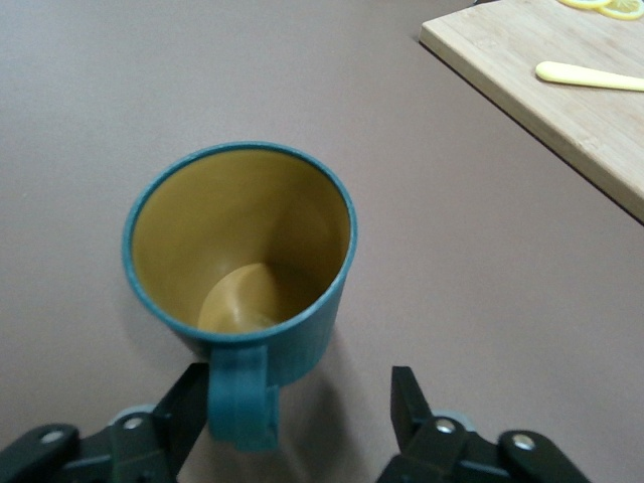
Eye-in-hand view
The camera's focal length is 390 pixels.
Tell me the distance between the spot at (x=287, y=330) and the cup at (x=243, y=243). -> 0.101 meters
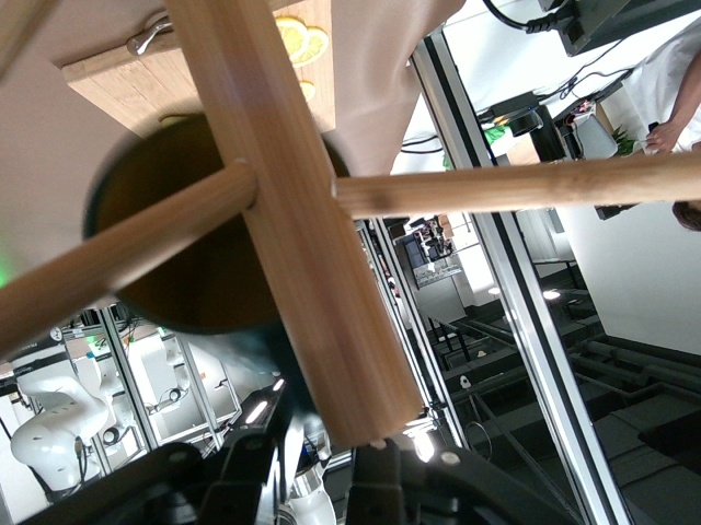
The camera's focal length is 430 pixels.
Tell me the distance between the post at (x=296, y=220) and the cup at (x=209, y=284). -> 0.048 meters
